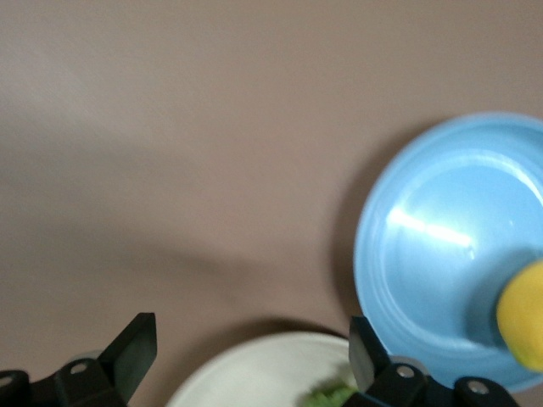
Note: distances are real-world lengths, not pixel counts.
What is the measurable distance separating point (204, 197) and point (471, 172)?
0.644ft

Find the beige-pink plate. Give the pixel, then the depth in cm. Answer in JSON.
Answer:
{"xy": [254, 373], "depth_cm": 23.2}

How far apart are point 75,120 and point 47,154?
30 mm

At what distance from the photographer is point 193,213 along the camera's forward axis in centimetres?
23.2

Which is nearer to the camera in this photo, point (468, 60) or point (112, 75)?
point (112, 75)

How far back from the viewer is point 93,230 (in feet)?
0.746

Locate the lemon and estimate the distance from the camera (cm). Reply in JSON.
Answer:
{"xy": [524, 315], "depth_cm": 21.2}

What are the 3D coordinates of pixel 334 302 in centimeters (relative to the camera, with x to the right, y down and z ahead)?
(4.5, 7.1, 24.5)

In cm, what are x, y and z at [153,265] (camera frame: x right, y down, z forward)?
(-8.5, 4.2, 23.2)

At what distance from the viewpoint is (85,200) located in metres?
0.226

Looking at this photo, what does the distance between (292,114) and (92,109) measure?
0.451 ft

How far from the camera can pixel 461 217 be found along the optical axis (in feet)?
0.800

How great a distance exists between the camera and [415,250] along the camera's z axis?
24.2cm

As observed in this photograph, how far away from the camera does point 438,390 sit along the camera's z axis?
10.2cm

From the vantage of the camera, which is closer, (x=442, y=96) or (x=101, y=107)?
(x=101, y=107)

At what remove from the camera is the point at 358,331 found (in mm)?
133

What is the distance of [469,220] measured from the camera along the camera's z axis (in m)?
0.245

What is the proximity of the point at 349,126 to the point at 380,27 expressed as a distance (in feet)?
0.245

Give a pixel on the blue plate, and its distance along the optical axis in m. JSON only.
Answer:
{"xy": [433, 246], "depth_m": 0.243}
